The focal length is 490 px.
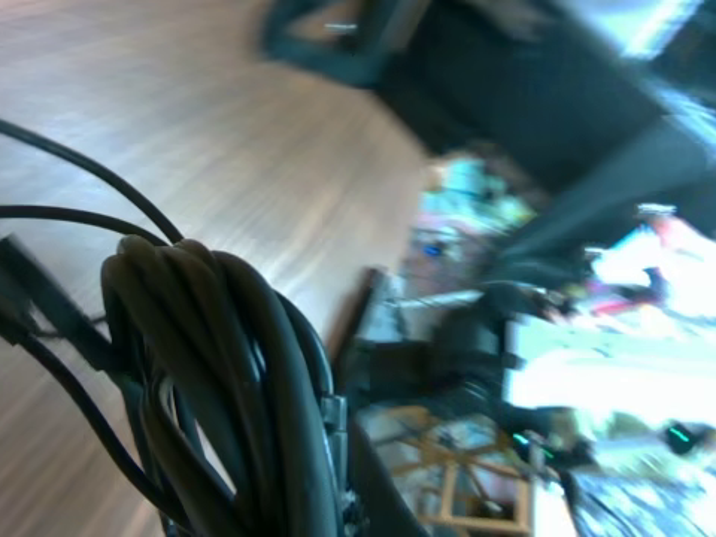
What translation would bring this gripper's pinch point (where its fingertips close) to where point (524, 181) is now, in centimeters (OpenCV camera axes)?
(7.3, -6.8, 10.0)

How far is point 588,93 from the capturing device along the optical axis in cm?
17.3

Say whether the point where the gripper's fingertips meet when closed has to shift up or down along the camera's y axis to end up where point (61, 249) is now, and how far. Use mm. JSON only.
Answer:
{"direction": "up", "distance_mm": 44}

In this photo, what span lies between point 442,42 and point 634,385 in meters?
0.306

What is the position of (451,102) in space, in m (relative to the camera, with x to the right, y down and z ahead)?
(0.037, -0.067, 0.199)

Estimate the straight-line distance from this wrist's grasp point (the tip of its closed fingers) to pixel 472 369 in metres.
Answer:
0.328

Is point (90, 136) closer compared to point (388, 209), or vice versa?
point (90, 136)

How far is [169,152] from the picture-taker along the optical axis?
1.044ft

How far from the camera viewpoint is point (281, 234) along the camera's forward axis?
0.425m

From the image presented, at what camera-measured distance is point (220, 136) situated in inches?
14.54

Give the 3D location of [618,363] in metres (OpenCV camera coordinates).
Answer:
(0.196, 0.072, 0.378)

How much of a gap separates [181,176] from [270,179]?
0.355ft

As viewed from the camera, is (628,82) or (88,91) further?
(88,91)

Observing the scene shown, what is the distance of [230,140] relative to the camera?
38.0cm

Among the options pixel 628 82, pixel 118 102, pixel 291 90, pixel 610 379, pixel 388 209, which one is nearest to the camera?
pixel 628 82

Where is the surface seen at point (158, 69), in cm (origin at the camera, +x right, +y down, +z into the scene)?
(-13.6, -13.6, 32.0)

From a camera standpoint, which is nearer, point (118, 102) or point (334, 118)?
point (118, 102)

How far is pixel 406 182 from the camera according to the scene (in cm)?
75.2

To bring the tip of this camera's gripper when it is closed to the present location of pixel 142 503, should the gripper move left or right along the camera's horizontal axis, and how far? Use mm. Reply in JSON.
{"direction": "left", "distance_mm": 114}

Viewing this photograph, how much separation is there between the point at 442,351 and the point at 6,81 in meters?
0.358

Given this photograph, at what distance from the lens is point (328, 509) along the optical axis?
64 mm

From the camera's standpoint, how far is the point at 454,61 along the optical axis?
0.196 m

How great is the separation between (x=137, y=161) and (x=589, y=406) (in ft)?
1.242

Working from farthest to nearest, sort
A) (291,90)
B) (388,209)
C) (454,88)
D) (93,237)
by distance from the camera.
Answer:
(388,209)
(291,90)
(93,237)
(454,88)

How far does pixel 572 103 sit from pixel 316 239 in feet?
1.074

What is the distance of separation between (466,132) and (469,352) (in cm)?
24.9

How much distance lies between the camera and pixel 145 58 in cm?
31.1
